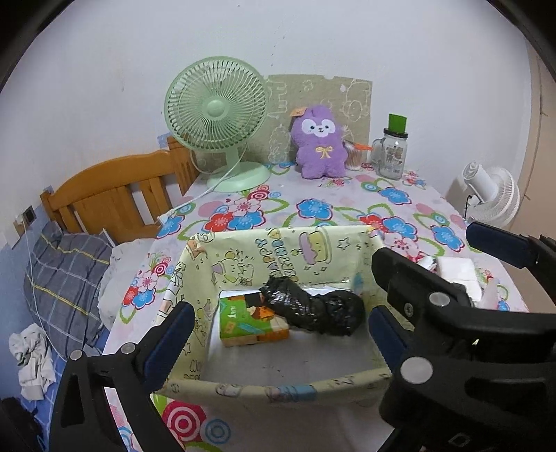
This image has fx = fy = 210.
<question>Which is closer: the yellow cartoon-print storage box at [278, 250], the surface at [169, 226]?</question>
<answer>The yellow cartoon-print storage box at [278, 250]</answer>
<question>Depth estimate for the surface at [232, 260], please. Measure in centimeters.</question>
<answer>23 centimeters</answer>
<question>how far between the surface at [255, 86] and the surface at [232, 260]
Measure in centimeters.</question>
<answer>36 centimeters</answer>
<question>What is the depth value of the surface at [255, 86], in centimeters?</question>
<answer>35 centimeters</answer>
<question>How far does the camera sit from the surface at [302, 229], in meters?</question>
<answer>0.22 meters</answer>
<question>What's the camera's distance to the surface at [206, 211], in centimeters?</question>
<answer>45 centimeters</answer>
